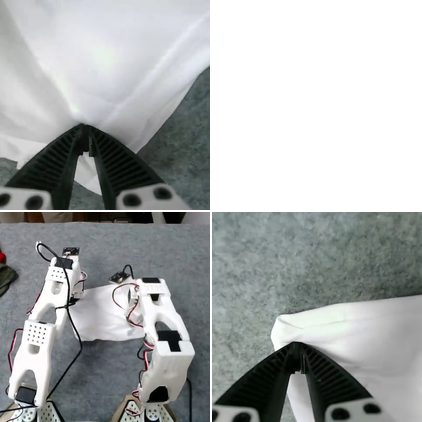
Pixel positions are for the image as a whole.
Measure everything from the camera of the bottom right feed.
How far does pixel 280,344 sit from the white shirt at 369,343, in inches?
2.0in
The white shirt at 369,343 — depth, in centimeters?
11.3cm
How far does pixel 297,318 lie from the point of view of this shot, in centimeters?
10.8cm
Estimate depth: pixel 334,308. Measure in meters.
0.107m
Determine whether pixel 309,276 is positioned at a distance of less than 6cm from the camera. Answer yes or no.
No
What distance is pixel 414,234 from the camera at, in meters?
0.095m
